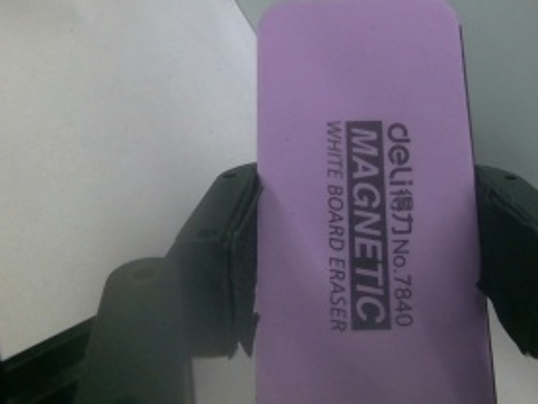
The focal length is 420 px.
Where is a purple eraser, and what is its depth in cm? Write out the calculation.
Position in the image: (371, 336)
Endpoints: (262, 200), (474, 200)
Size in pixels = 474 - 262 = 212 px
True size: about 4.2 cm
Distance from the camera = focal length * true size / size in pixels = 420 * 4.2 / 212 = 8.3 cm
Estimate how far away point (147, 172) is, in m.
0.192
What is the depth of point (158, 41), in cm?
23.8
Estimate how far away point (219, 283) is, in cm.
6.8
